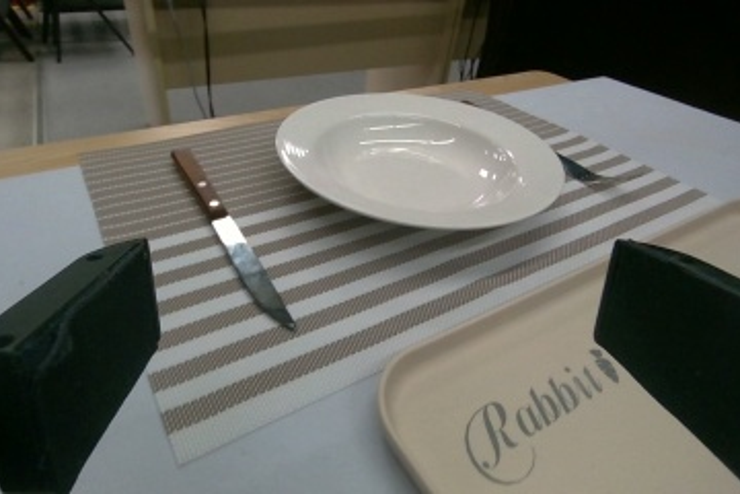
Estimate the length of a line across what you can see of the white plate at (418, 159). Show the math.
Actual size ≈ 20.3 cm
Edge pixels: (275, 143), (561, 178)
Size in pixels = √((561 - 275)² + (178 - 143)²) = 288 px
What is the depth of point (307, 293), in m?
0.26
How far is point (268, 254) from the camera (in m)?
0.28
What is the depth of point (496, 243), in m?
0.30
